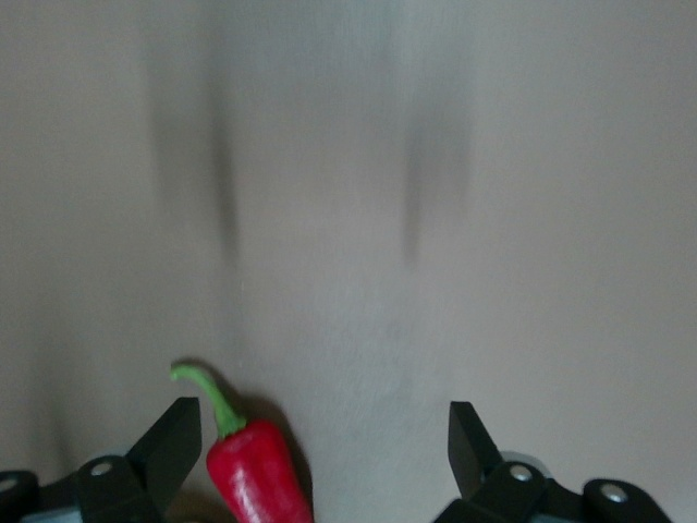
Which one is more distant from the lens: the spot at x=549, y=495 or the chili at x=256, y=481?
chili at x=256, y=481
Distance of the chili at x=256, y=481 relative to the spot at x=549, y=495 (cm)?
17.2
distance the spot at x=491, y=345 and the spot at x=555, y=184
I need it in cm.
9.4
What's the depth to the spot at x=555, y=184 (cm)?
21.6
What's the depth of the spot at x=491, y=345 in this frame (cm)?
23.8
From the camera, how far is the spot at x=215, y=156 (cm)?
21.2
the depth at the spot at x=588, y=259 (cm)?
22.6
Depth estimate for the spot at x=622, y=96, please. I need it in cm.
20.5
